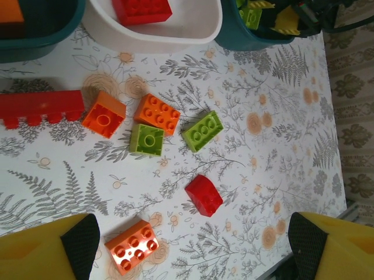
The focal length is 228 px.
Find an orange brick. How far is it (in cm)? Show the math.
Position in the image: (133, 246)
Edges: (123, 232), (142, 260)
Size in the image = sqrt((142 - 123)**2 + (260 - 232)**2) = 34 px
Actual size ~ 3.5 cm
Distance = focal length * actual size / size in the image = 228 * 3.5 / 34 = 23.5 cm
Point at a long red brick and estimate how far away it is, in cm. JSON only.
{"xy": [41, 106], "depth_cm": 18.7}
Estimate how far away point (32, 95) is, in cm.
18.4
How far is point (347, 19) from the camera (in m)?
0.616
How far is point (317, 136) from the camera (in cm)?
54.0
